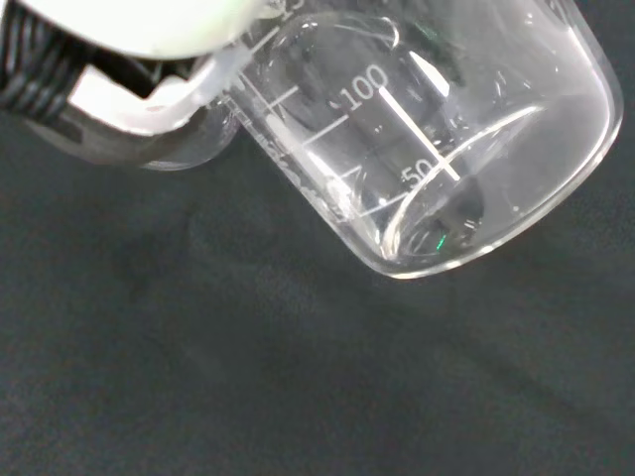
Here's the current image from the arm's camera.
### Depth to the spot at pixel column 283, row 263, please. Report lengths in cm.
24.1 cm

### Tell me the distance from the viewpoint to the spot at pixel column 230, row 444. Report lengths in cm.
22.1 cm

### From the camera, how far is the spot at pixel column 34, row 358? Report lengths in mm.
217 mm

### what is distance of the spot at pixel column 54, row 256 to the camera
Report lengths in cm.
22.6 cm

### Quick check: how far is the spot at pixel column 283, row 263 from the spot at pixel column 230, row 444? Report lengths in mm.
70 mm

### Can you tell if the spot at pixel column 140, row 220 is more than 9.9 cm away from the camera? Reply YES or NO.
YES

